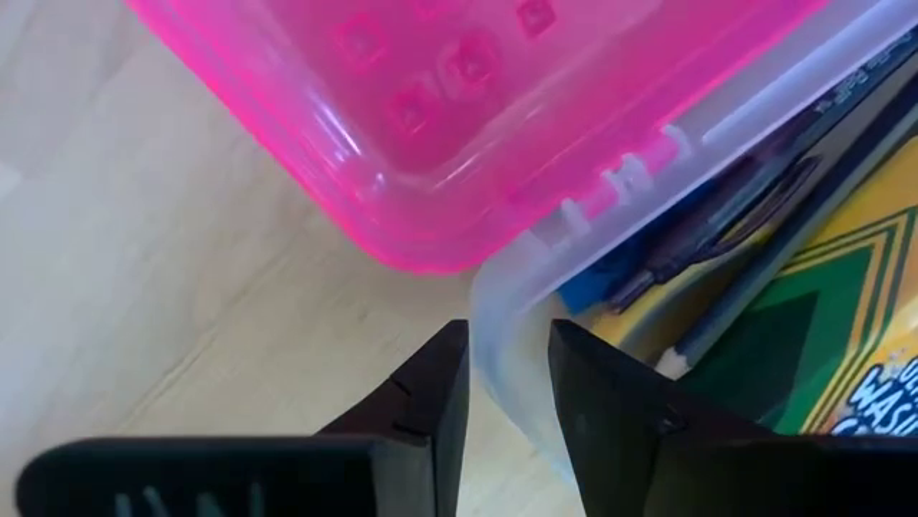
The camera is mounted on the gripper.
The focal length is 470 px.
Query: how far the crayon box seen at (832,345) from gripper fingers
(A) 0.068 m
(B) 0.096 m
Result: (A) 0.068 m
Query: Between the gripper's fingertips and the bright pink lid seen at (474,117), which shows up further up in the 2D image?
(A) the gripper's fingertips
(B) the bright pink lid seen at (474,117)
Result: (B) the bright pink lid seen at (474,117)
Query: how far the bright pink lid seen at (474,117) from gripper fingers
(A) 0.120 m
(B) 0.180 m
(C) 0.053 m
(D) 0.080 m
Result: (C) 0.053 m
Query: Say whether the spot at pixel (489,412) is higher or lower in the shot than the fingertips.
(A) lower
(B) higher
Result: (A) lower
